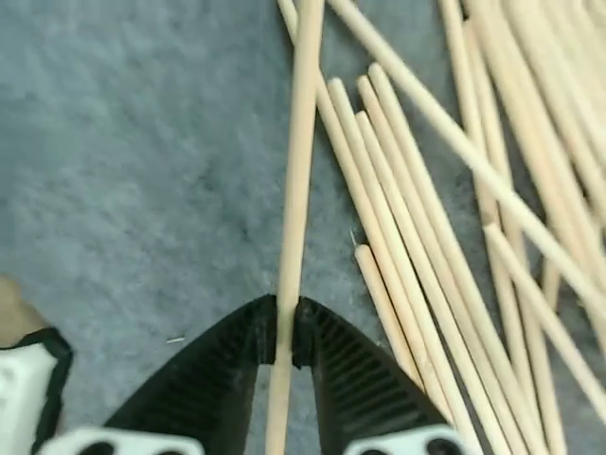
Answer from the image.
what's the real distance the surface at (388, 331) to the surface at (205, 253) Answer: I get 0.073 metres.
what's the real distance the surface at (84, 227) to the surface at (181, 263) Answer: I get 0.039 metres.
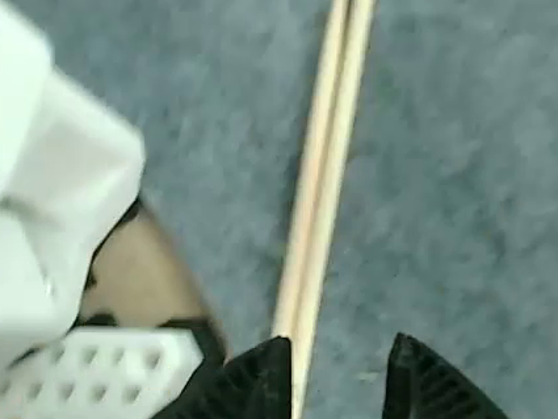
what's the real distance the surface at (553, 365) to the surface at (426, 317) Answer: I get 0.034 metres.
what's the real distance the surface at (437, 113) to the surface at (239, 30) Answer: I get 0.065 metres.
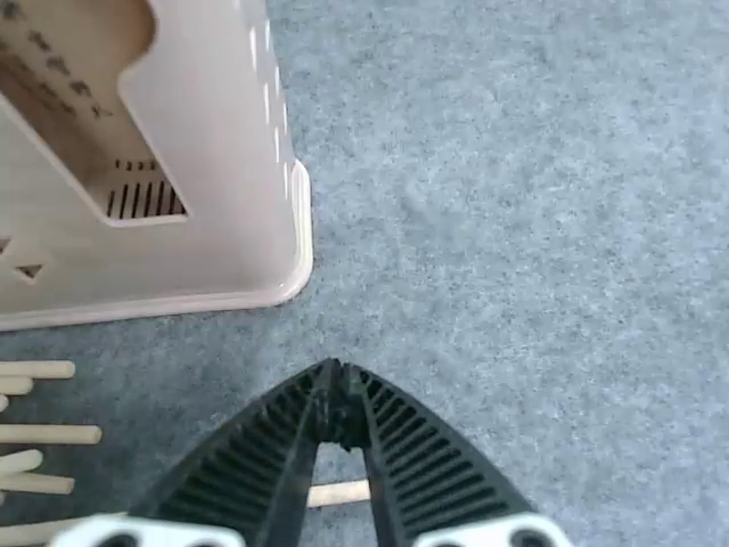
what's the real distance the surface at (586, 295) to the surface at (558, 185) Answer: I get 0.052 metres.
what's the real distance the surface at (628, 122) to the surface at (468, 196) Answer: I get 0.087 metres.
